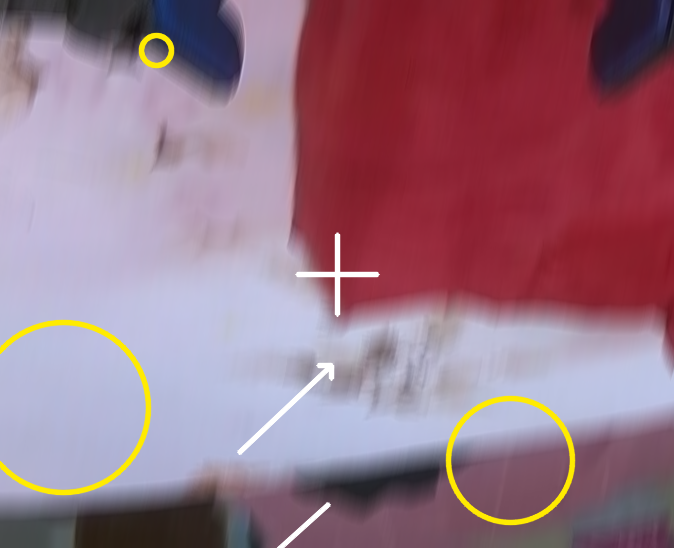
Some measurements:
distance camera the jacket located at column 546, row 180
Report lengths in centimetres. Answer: 27.0
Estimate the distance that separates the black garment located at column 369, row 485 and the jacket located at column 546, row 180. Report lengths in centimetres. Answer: 90.5
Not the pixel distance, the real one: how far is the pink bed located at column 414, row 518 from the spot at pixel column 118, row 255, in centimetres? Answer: 141.6
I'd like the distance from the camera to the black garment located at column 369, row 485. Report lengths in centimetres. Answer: 108.1
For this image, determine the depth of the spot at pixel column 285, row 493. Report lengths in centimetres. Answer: 132.1
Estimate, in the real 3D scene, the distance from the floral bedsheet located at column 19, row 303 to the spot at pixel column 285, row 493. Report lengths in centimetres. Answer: 107.5
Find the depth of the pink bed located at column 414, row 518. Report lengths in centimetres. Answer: 155.5
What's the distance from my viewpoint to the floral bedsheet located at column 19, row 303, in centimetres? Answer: 34.4
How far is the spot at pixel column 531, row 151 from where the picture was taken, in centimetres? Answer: 25.2
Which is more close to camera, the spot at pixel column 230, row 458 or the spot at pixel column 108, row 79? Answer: spot at pixel column 108, row 79
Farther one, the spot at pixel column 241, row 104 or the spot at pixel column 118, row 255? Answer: spot at pixel column 118, row 255
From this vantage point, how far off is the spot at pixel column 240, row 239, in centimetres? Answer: 31.3
